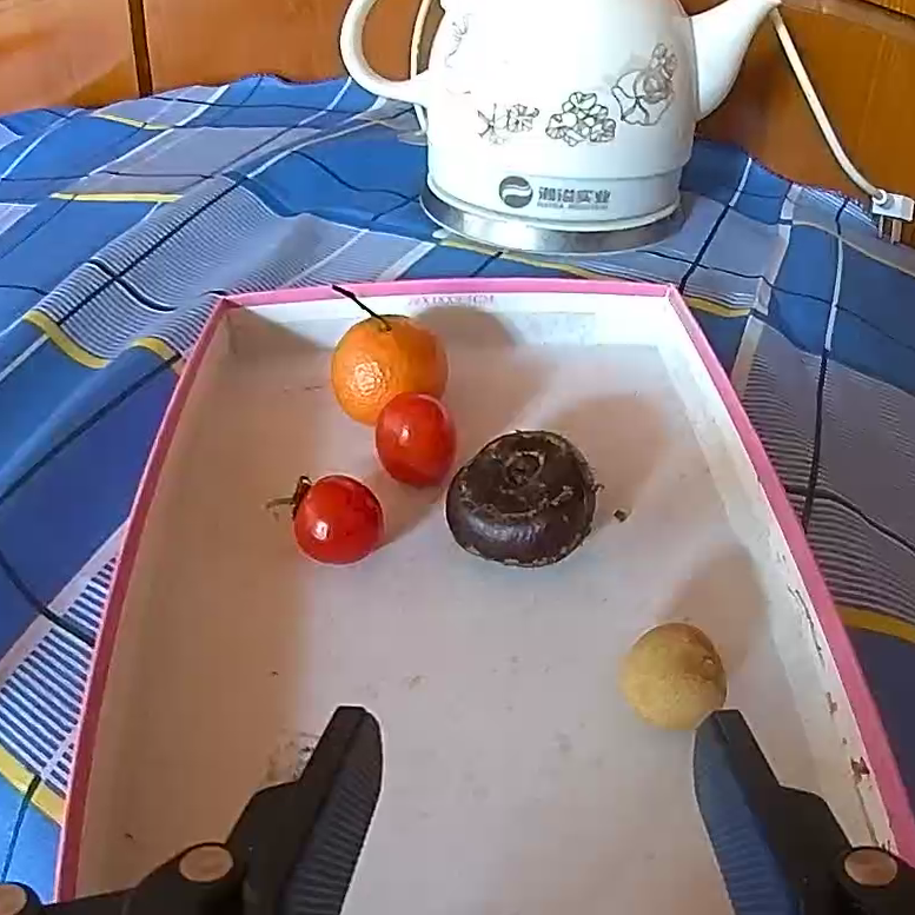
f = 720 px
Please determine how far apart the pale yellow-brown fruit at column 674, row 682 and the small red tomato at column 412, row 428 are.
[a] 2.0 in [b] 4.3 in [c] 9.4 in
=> b
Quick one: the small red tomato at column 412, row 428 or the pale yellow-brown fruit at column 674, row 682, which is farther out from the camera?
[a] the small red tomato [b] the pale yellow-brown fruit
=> a
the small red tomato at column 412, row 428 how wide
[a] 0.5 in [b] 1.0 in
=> b
